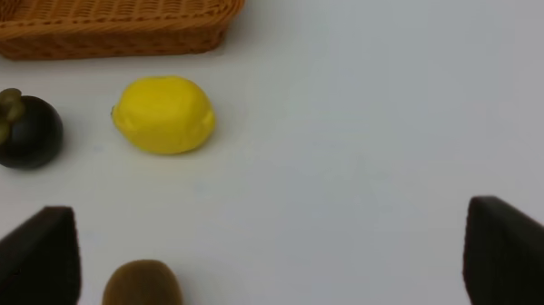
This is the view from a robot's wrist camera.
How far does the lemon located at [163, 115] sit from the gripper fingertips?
32.4cm
